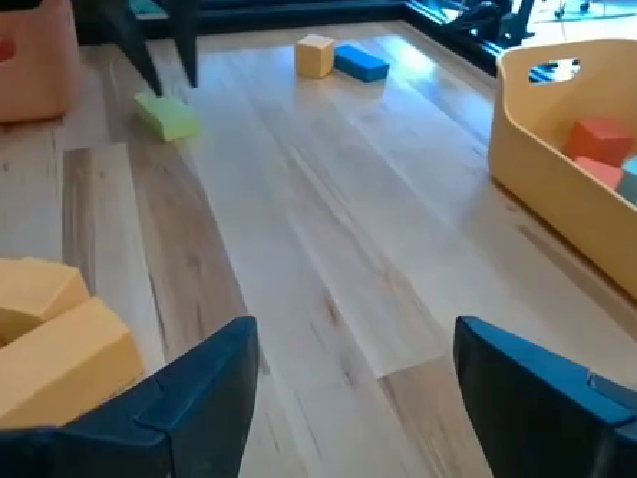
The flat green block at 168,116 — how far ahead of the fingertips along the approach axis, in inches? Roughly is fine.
11in ahead.
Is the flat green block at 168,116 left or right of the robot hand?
Left, that's it.
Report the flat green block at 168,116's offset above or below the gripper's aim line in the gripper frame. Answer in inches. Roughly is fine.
Shift 1in up.
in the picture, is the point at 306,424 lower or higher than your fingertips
In the picture, the point at 306,424 appears lower than the fingertips.
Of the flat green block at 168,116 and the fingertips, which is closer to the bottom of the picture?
The fingertips are closer to the bottom edge than the flat green block at 168,116.
